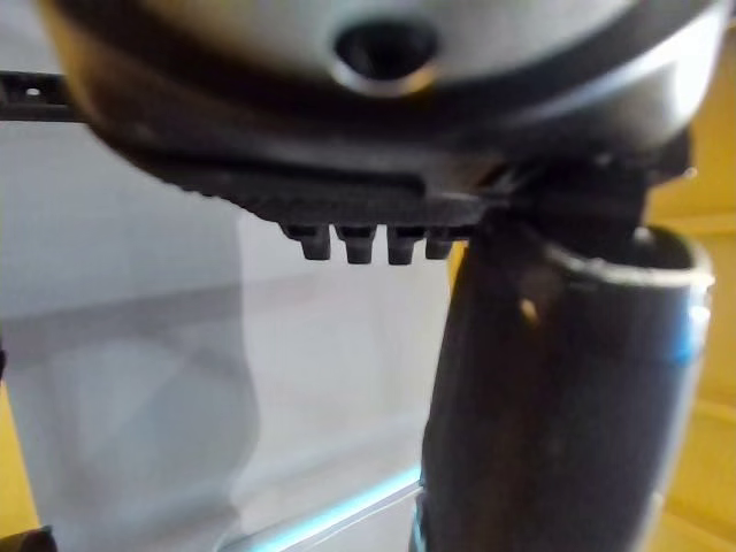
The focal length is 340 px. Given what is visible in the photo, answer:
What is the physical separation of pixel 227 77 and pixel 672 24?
1.96 inches

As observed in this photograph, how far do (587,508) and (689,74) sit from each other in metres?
0.06

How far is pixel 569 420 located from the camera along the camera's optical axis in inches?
1.81

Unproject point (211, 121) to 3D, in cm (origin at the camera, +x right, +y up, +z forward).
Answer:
(-2.1, 2.1, 4.2)

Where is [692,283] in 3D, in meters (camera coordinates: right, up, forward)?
(0.038, 0.001, 0.043)

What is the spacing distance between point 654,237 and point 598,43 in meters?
0.03

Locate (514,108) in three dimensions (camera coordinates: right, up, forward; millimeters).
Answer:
(16, 22, 41)

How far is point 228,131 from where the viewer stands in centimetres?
4.3

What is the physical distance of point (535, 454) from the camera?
4.8 cm

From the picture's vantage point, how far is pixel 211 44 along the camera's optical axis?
3.7cm

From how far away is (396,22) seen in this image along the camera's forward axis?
38 mm

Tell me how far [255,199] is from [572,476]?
0.06 m

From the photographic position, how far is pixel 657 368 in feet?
0.14

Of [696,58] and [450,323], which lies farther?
[450,323]

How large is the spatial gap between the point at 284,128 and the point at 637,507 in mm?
66

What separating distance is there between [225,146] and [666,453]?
6.9 cm

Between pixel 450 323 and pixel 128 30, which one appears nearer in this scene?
pixel 128 30

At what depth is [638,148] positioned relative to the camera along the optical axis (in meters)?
0.05

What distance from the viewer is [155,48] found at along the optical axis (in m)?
0.04

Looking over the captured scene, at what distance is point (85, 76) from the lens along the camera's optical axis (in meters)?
0.04

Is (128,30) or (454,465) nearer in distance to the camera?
(128,30)
